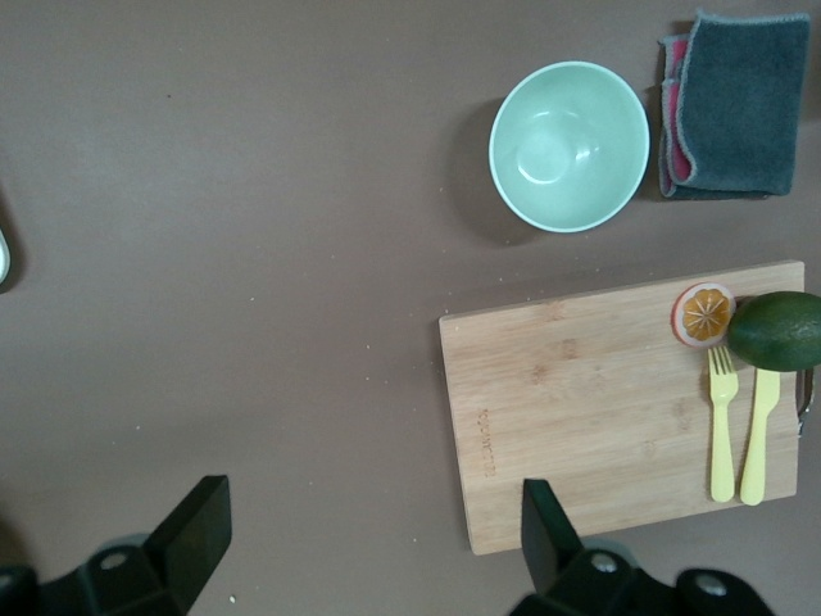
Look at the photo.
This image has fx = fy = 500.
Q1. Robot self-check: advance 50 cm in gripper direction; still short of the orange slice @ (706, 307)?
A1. no

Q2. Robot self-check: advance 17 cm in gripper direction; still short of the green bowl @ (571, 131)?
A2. yes

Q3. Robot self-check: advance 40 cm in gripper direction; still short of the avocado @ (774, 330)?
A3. no

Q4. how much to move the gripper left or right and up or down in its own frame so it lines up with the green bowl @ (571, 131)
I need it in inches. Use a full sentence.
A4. In the gripper frame, pointing the fingers straight at the green bowl @ (571, 131) calls for a shift of 5.5 in to the right and 6.9 in up.

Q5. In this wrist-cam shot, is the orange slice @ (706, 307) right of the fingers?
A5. yes

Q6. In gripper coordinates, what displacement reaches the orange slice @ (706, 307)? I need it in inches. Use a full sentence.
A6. The fingertips will meet the orange slice @ (706, 307) after a gripper-frame move of 10.6 in to the right, 1.2 in up and 10.6 in forward.

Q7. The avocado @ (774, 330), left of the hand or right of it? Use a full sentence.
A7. Measured against the claw, the avocado @ (774, 330) lies right.

